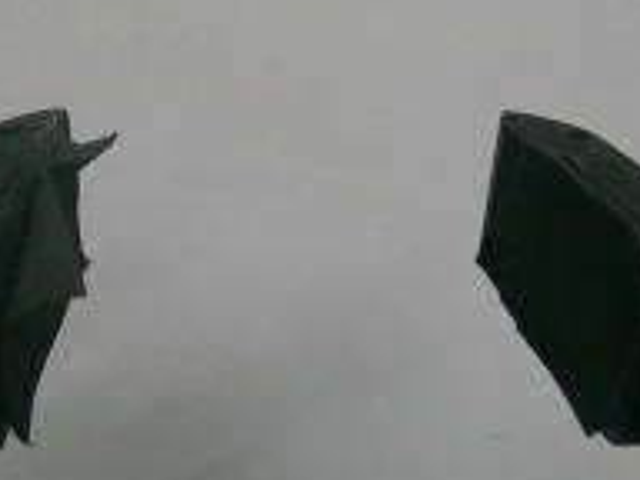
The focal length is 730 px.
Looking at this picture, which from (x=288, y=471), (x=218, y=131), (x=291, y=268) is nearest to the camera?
(x=288, y=471)

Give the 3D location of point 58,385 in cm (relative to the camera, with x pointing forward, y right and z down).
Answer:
(13.8, -5.1, 2.8)

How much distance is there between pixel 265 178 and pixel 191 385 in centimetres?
6.1

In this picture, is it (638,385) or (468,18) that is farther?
(468,18)

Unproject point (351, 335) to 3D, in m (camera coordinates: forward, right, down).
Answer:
(0.160, 0.006, 0.021)

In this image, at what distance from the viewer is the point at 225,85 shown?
0.203 meters

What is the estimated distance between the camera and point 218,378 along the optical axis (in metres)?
0.146

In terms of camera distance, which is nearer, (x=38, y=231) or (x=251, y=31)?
(x=38, y=231)

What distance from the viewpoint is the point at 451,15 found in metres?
0.250

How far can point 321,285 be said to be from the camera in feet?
0.546

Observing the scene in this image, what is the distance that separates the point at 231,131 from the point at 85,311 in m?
0.067

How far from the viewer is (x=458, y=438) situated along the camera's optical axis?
0.493ft

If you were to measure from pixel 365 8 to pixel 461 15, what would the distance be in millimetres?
35

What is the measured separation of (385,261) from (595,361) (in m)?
0.086

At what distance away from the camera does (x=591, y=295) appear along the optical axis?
3.55 inches

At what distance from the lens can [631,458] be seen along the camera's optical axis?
156 millimetres

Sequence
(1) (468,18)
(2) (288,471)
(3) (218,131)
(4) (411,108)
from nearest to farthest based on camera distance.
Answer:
(2) (288,471), (3) (218,131), (4) (411,108), (1) (468,18)

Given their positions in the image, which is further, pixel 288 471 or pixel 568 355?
pixel 288 471

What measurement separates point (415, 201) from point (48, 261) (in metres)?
0.116

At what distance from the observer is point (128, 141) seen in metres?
0.182

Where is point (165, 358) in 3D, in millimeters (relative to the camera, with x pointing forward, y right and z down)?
(146, -32, 24)

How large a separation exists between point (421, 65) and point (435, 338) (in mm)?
100

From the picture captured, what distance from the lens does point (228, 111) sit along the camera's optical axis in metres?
0.197
